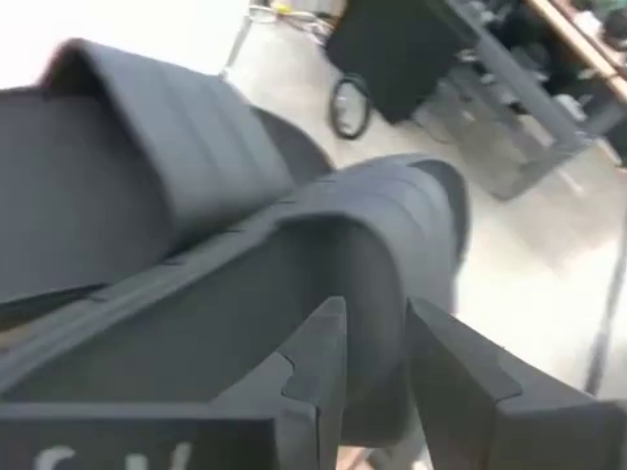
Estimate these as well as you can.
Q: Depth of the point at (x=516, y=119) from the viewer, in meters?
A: Estimated at 2.673 m.
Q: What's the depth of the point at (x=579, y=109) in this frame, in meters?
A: I'd say 2.279 m.
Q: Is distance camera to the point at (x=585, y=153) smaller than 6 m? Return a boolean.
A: True
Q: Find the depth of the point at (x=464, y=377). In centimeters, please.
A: About 6.9 cm.
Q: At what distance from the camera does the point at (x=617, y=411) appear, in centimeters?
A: It's 3.7 cm away.
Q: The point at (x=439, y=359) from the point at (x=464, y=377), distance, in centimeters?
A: Roughly 1.1 cm.
